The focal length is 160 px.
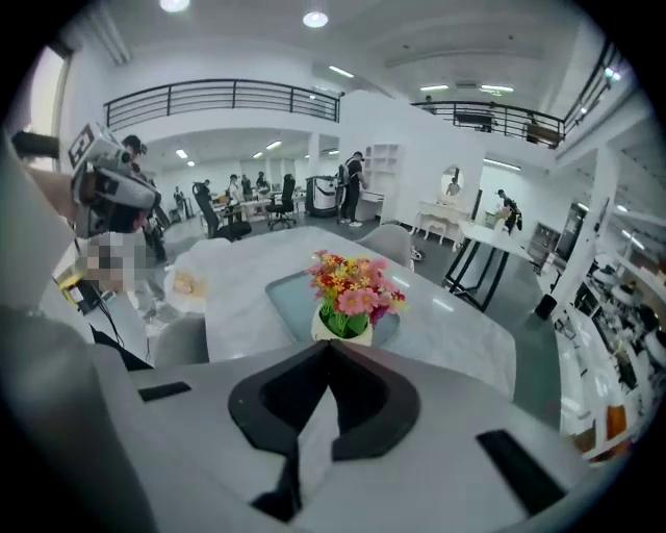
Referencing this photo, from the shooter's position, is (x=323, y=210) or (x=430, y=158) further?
(x=323, y=210)

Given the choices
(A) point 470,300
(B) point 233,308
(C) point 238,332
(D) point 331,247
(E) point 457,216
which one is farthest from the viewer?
(E) point 457,216

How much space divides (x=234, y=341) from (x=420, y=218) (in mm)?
3661

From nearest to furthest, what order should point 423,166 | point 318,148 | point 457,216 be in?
point 457,216, point 423,166, point 318,148

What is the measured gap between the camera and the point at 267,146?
4765 mm

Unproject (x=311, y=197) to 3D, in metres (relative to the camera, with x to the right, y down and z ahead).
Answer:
(-0.561, -1.851, 4.148)

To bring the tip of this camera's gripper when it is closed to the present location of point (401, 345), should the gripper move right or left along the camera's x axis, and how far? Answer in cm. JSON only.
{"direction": "right", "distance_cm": 16.7}

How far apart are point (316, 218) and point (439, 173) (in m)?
3.14

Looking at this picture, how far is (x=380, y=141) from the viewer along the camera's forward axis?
125.60 inches

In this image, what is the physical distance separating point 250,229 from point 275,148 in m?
4.85

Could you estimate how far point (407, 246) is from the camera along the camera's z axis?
0.85 m

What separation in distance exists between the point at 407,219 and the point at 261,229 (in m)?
3.41

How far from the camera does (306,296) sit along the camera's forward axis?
0.45 m

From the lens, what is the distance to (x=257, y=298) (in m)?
0.44

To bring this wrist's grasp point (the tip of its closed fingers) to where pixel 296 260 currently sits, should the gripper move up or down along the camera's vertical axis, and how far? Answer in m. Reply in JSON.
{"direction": "up", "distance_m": 0.066}

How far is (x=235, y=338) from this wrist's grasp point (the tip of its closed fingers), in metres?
0.33

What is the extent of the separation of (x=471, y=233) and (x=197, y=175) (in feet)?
24.17

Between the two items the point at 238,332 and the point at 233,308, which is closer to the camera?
the point at 238,332

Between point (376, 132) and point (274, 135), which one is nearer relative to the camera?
point (376, 132)

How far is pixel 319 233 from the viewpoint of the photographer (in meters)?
0.91

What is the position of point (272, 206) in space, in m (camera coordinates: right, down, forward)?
(-1.334, -1.280, 3.272)

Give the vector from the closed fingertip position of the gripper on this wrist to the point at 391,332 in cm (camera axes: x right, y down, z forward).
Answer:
(15.3, 11.4, 24.5)

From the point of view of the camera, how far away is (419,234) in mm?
3172

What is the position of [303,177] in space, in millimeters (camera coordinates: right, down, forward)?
(-1104, -3345, 5584)

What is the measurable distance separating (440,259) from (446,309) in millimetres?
2327

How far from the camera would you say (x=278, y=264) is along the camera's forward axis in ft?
1.98

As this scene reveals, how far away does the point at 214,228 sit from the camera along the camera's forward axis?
1805 mm
